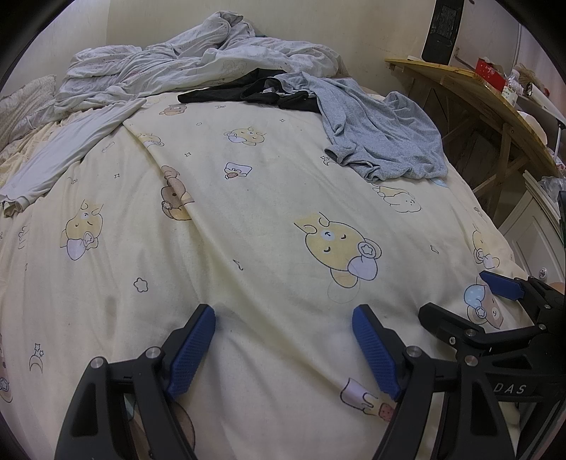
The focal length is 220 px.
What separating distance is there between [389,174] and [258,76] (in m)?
0.405

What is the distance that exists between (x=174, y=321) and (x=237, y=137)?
10.03 inches

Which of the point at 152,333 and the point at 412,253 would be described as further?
the point at 412,253

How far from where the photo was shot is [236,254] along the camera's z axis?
148mm

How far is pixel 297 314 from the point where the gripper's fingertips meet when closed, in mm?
10

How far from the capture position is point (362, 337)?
0.344 feet

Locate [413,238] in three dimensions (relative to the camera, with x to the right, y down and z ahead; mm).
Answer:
(122, -8, 183)

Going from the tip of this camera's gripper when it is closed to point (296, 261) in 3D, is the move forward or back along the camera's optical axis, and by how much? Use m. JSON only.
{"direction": "forward", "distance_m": 0.025}

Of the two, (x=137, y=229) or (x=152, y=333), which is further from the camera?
(x=137, y=229)

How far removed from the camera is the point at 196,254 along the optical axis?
148mm

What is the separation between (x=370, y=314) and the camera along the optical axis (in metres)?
0.106

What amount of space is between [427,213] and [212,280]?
0.752ft

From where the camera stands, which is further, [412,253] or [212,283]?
[412,253]

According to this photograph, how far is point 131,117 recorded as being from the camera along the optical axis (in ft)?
1.070

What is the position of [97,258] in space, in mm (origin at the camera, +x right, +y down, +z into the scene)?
(-148, 10, 126)

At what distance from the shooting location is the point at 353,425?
0.285ft

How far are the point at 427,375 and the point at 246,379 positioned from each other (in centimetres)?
8.9

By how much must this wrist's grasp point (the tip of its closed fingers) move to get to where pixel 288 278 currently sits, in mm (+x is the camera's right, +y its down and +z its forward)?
(2, -14, 16)

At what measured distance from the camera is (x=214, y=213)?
173mm

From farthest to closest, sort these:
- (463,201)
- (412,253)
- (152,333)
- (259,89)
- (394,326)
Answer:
(259,89) → (463,201) → (412,253) → (394,326) → (152,333)

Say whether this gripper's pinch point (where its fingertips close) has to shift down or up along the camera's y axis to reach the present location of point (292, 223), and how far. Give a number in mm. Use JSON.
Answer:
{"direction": "up", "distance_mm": 53}

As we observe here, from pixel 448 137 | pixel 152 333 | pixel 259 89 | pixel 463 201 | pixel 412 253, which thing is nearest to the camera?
pixel 152 333

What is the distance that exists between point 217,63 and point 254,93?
0.219 metres

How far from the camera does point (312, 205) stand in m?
0.198

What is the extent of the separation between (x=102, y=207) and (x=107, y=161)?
0.118 meters

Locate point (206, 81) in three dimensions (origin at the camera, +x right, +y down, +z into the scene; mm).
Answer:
(-214, -450, 446)

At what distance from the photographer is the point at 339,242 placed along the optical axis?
0.563ft
